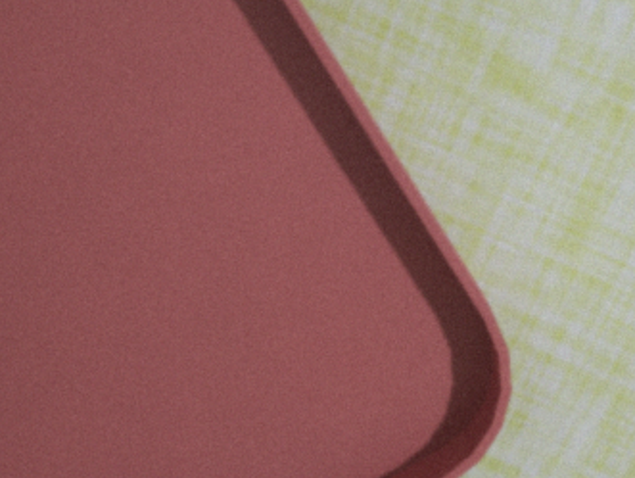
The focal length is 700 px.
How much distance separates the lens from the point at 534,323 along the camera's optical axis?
0.18 m

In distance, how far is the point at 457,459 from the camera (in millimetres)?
171

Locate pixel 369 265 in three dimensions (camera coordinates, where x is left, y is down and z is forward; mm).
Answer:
(-14, 7, 181)

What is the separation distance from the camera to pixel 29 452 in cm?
20.1

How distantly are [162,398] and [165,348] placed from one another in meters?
0.01

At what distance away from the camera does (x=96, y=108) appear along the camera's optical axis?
186mm

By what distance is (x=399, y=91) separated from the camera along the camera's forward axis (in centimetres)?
17.8

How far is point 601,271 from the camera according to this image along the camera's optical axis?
176mm

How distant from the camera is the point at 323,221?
182 millimetres

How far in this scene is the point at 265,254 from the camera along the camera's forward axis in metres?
0.18

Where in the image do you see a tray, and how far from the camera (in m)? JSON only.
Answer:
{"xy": [71, 267], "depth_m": 0.192}

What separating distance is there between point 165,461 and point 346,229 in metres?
0.08

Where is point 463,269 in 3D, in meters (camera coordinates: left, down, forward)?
(-0.034, 0.007, 0.161)
